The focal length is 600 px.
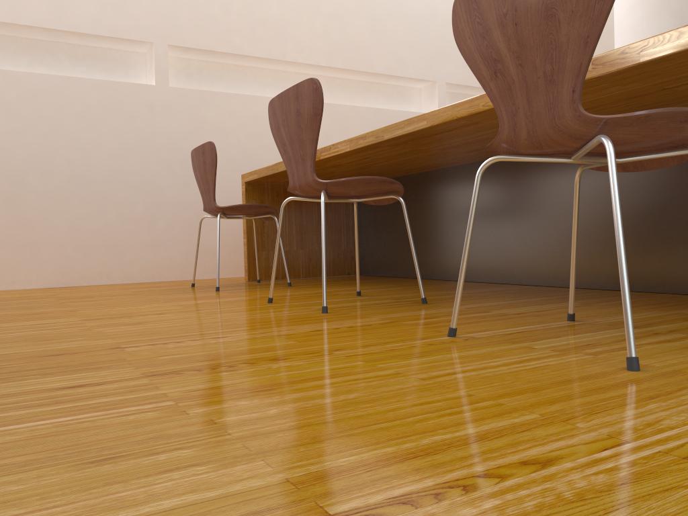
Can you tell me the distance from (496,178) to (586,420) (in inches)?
83.1

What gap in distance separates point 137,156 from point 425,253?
1.85 m

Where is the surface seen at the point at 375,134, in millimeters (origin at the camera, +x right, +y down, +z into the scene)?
(113, -448, 2154)

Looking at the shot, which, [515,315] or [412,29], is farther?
[412,29]

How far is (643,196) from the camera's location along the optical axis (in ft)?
6.68

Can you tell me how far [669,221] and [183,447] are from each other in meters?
1.86

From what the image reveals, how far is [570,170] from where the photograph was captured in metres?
2.30

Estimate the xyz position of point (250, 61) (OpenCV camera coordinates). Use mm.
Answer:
(-642, -1347, 4084)

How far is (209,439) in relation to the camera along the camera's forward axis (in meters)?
0.62

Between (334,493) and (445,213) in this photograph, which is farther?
(445,213)

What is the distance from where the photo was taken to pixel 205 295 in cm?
247

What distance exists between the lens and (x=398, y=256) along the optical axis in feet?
10.9

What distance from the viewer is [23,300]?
2506 mm

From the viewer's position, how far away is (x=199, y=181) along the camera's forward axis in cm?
294

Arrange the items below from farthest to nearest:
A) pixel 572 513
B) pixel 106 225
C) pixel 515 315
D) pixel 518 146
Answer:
1. pixel 106 225
2. pixel 515 315
3. pixel 518 146
4. pixel 572 513

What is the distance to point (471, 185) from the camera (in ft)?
9.12

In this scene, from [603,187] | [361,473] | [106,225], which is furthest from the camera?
[106,225]

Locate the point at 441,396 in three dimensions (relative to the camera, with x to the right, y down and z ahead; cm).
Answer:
(12, 18, 76)

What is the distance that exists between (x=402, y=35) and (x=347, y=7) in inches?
19.8

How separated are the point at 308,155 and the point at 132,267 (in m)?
2.15

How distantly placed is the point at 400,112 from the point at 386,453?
4.23 metres

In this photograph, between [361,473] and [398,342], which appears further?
[398,342]

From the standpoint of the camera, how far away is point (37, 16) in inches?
132
